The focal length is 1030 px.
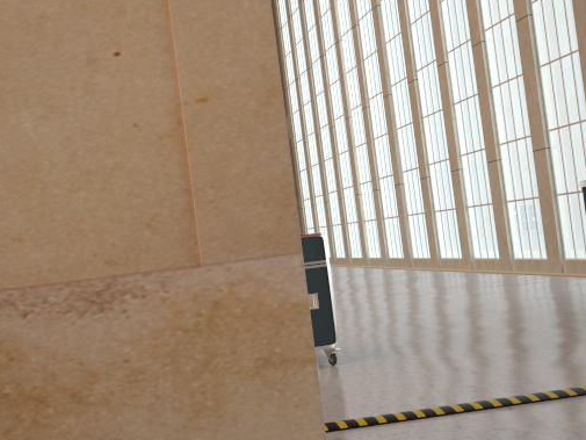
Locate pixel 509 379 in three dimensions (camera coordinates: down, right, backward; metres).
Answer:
(1.45, 1.97, -9.61)

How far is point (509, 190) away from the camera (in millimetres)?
30342

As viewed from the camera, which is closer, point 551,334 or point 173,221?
point 173,221

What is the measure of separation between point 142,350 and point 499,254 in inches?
1057

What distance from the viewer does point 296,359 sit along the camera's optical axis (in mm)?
5532

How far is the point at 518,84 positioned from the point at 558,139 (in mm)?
2618

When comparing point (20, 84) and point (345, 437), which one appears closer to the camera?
point (20, 84)

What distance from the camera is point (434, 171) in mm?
36631

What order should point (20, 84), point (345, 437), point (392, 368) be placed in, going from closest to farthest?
point (20, 84)
point (345, 437)
point (392, 368)

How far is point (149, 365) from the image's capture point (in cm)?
538

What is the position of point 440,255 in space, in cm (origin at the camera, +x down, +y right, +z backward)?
(127, 518, -3702)

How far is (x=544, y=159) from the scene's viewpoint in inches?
1082

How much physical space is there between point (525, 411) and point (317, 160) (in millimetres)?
47192

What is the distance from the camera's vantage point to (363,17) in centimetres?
4297

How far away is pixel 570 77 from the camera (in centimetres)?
2586

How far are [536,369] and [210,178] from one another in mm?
5505

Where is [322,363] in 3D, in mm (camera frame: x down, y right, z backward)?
(1691, 333, -12151)

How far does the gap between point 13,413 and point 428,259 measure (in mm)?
33586

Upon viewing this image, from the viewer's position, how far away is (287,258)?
554cm

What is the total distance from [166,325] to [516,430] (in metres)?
3.12

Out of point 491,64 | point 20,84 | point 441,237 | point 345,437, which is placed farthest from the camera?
point 441,237

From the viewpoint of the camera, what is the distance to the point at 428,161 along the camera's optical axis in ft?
122

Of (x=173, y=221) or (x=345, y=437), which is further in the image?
(x=345, y=437)
